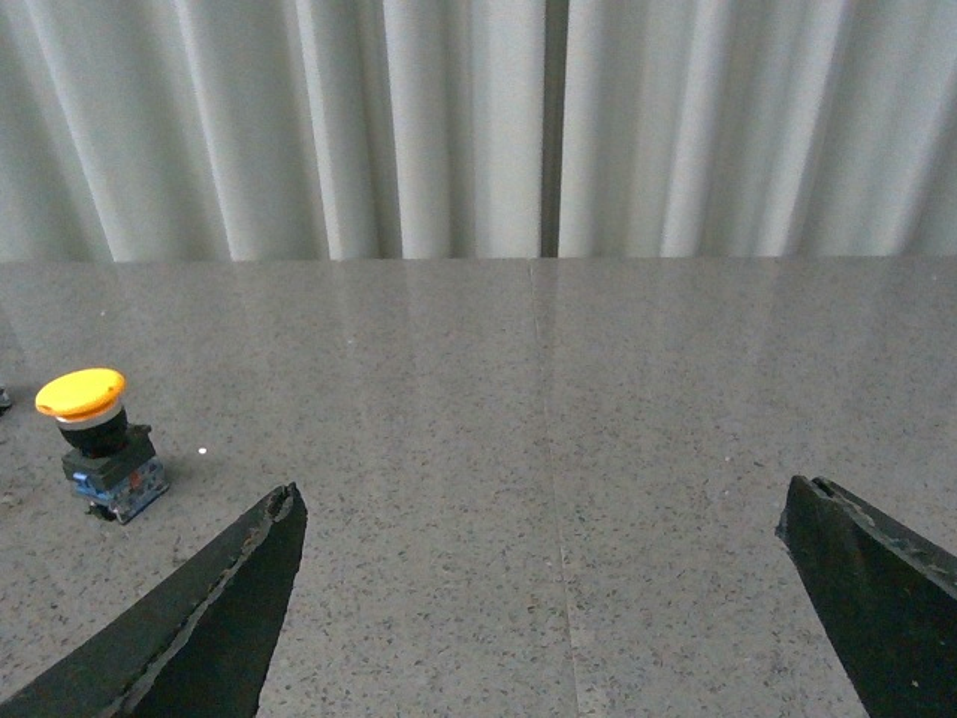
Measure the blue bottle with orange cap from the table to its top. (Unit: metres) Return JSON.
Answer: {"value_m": 0.076}
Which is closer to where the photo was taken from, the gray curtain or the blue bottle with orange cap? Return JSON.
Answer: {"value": "blue bottle with orange cap"}
